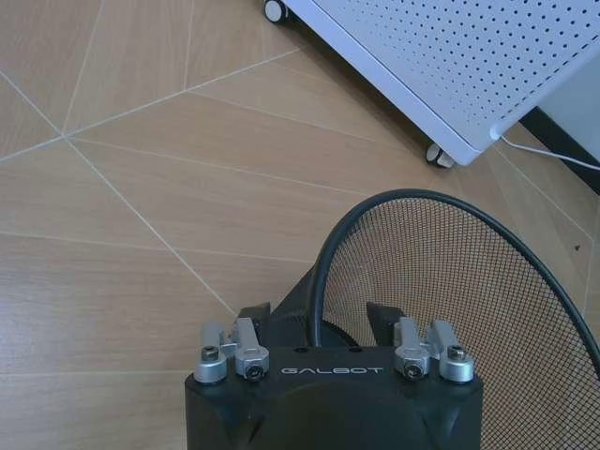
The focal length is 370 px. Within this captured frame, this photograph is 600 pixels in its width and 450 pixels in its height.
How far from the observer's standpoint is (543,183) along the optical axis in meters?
0.942

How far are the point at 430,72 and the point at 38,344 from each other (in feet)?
2.227

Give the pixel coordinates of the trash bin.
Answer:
(450, 282)

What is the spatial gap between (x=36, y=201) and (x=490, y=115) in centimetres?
67.6

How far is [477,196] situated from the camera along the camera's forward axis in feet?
2.581

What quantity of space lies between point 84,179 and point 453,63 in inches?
23.07

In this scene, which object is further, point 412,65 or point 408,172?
point 408,172

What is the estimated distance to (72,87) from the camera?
0.500m

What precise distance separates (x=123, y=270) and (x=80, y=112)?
0.770 feet

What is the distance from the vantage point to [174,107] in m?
0.560

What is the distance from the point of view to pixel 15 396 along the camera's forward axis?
32.2cm

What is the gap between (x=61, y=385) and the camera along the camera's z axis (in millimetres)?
339

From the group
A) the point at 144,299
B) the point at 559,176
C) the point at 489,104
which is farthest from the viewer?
the point at 559,176

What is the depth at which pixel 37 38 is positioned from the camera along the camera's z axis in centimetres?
51.5

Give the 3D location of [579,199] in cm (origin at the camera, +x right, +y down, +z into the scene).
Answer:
(75.2, -8.2, 98.8)

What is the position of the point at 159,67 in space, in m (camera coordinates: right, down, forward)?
(-0.225, -0.258, 0.586)

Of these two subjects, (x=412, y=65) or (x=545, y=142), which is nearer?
(x=412, y=65)

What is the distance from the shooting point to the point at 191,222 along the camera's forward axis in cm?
47.7
